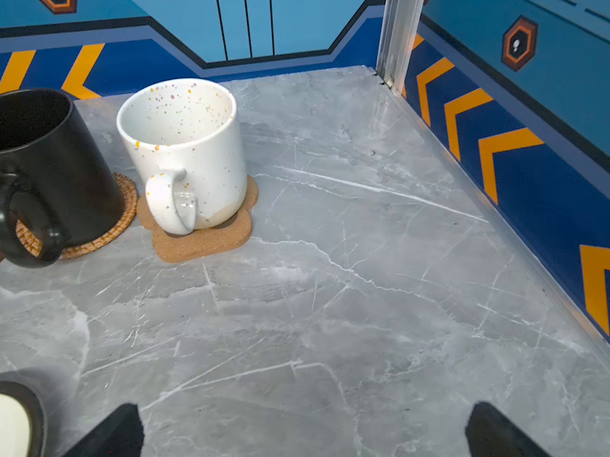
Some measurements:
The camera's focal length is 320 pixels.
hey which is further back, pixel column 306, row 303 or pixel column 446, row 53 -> pixel column 446, row 53
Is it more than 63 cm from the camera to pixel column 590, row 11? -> No.
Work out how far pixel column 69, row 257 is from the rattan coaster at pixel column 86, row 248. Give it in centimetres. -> 1.5
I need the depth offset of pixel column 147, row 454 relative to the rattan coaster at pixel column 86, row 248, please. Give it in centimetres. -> -9.2
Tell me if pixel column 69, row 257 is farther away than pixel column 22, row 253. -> Yes.
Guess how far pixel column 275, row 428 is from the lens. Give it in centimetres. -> 21.0
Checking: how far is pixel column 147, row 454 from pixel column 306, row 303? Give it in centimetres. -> 14.1
